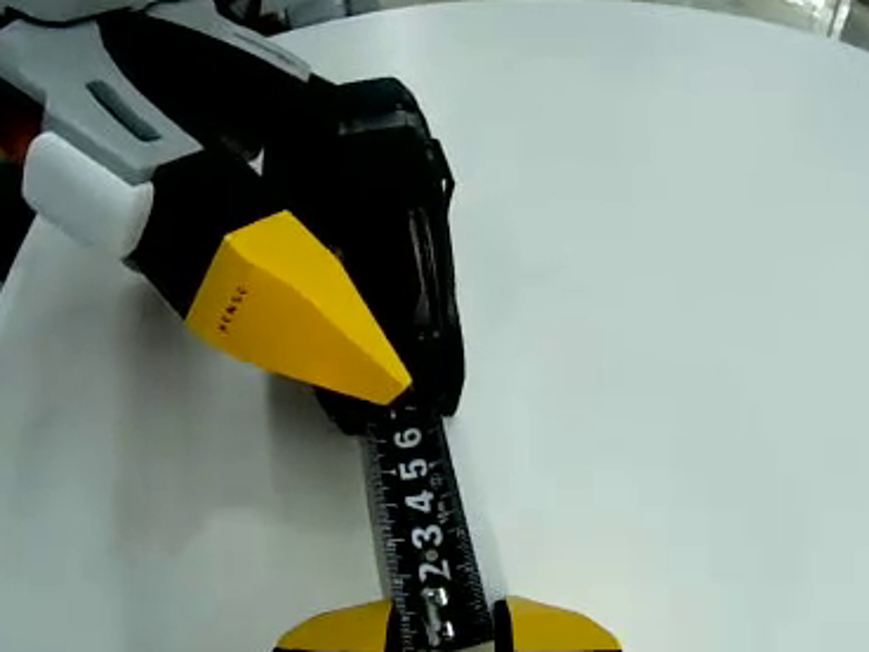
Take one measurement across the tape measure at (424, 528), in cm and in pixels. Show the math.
Actual span ≈ 2.3 cm
Endpoints: (377, 541), (466, 518)
Span in pixels = √((466 - 377)² + (541 - 518)²) = 92 px
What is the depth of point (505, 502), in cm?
14.5
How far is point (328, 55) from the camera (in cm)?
34.8
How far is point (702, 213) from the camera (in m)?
0.212
